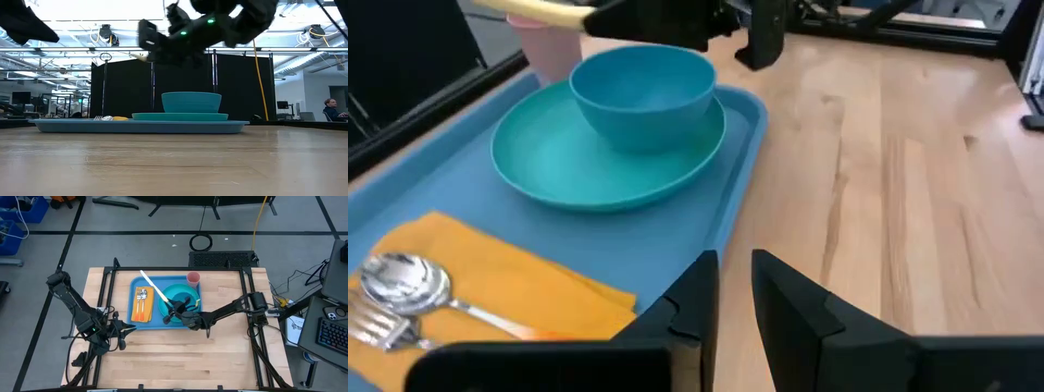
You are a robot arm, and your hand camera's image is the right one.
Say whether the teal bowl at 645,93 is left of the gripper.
Yep
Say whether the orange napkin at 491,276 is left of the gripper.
Yep
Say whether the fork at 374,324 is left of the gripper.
Yep
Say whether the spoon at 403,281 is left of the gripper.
Yep
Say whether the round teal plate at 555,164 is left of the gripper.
Yep
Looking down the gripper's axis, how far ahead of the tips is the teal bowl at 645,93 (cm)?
33.8 cm
